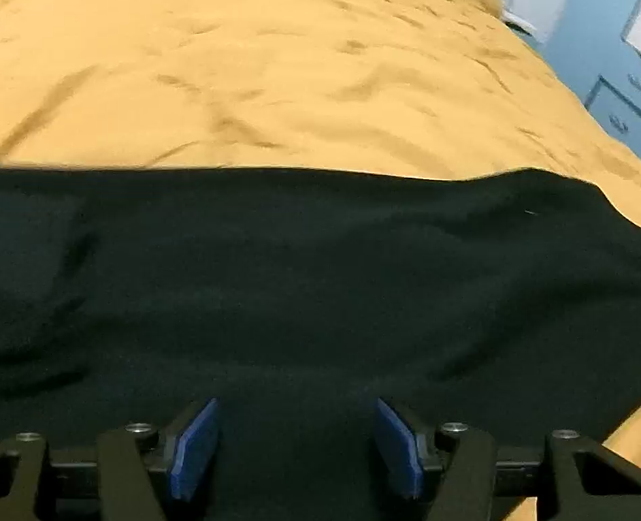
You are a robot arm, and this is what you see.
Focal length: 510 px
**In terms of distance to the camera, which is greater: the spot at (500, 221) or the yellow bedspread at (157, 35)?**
yellow bedspread at (157, 35)

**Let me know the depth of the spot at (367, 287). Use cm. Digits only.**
23.6

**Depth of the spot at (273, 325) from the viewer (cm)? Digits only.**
20.4

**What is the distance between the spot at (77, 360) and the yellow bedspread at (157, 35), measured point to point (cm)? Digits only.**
36.3

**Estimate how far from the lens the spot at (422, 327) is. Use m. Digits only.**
0.221

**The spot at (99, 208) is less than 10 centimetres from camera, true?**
no

